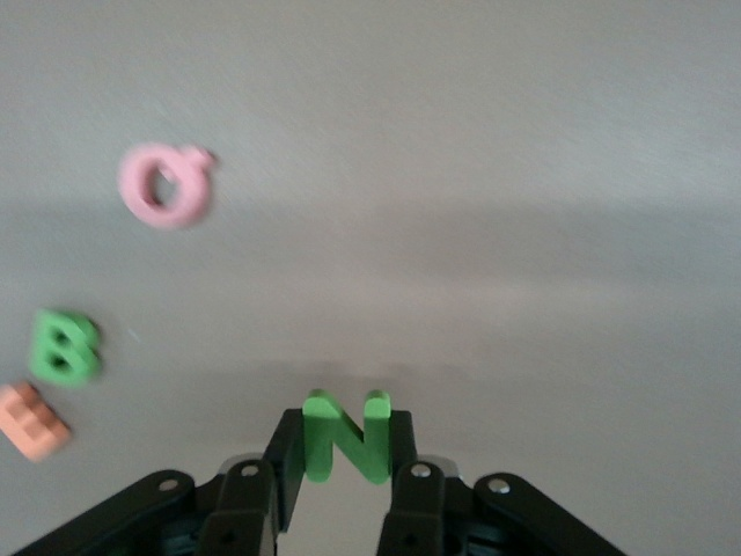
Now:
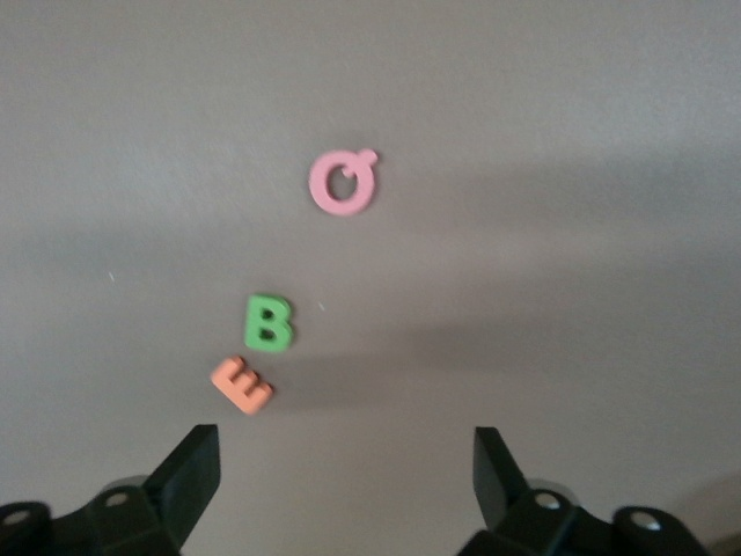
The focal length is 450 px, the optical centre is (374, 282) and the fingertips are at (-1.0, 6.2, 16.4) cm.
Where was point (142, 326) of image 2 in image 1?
out of view
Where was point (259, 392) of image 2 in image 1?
[47, 433]
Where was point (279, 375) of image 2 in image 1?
[78, 414]
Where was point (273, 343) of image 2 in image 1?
[66, 374]
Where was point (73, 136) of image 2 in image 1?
out of view
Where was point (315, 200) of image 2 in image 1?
[125, 203]
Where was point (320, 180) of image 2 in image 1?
[131, 178]
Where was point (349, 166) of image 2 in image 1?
[169, 164]
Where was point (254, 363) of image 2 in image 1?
[46, 394]
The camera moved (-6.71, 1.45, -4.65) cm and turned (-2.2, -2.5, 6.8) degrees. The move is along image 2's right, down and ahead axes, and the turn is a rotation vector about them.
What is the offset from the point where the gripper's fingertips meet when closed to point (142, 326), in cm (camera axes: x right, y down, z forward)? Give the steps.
Match in image 1: out of view, so can't triangulate
Estimated depth ≈ 26.7 cm
Right of the camera = (x - centre x) · depth / focal length = (142 - 374) · 26.7 / 450 = -13.8 cm
Down from the camera = (y - centre y) · depth / focal length = (326 - 282) · 26.7 / 450 = 2.6 cm
From the fingertips = (right, down, depth) - fingertips = (-13.8, 2.6, 26.7) - (-1.0, 6.2, 16.4) = (-12.8, -3.6, 10.3) cm
Between the fingers? no
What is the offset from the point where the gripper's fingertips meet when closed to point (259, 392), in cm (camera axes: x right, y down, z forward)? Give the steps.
Match in image 1: (47, 433)
Lens distortion: small
Corrected for the turn = (47, 433) rotated by (2.2, 2.5, -6.8) degrees = (98, 445)
Parallax in x = 98 - 259 = -161 px
Pixels from centre = 98 - 374 = -276 px
Depth = (focal length · move right - pixels from centre · move ahead) / parallax = (450 · (-6.71) - (-276) · (-4.65)) / (-161) = (-3019.5 - 1283.4) / (-161) = -4302.9 / (-161) = 26.7 cm
Right of the camera = (x - centre x) · depth / focal length = (259 - 374) · 26.7 / 450 = -6.8 cm
Down from the camera = (y - centre y) · depth / focal length = (392 - 282) · 26.7 / 450 = 6.5 cm
From the fingertips = (right, down, depth) - fingertips = (-6.8, 6.5, 26.7) - (-1.0, 6.2, 16.4) = (-5.8, 0.3, 10.3) cm
Between the fingers? no
